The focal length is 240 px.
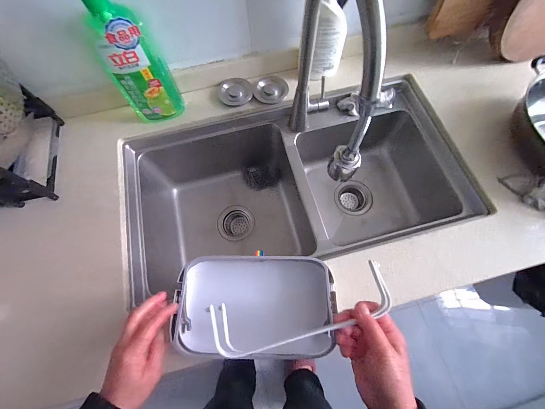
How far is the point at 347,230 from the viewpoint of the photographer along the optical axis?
684 millimetres

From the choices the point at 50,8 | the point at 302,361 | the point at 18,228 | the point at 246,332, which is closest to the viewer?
the point at 246,332

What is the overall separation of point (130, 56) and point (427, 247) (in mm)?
630

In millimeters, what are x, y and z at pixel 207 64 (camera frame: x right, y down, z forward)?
(-150, -320, 561)

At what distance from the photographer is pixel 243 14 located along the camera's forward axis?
0.504m

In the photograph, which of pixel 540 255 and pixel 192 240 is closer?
pixel 540 255

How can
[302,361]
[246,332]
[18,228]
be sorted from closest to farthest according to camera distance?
[246,332], [18,228], [302,361]

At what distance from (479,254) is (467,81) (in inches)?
16.34

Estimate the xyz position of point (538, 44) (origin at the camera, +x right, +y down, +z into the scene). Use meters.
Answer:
(0.599, -0.360, 0.551)

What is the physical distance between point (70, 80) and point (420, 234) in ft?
2.601

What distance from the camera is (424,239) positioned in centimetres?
45.6

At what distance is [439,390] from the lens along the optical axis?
1.008 meters

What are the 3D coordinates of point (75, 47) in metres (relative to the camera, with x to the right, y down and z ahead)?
(-0.411, -0.327, 0.510)

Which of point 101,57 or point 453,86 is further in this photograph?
point 453,86

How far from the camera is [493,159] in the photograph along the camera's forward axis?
0.528m

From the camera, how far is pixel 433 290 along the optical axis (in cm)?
43.0

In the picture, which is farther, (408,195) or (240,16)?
(408,195)

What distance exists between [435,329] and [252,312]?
104.0 cm

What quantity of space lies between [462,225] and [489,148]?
0.698ft

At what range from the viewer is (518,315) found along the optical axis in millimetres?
1030

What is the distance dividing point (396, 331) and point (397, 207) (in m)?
0.462

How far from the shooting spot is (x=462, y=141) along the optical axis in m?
0.585

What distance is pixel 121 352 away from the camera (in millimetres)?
311
